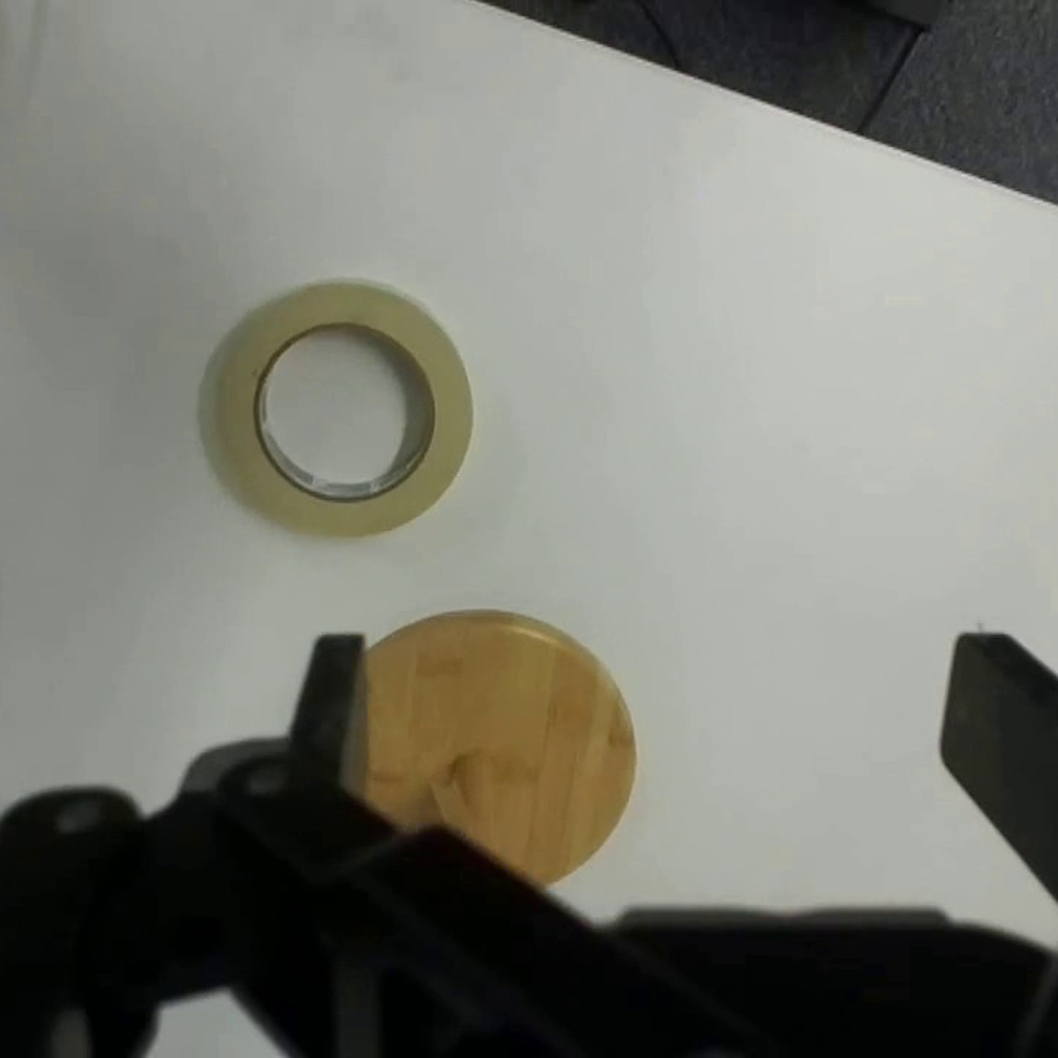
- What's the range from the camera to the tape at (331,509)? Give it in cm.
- approx. 51.3 cm
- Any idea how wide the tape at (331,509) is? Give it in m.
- approx. 0.119 m
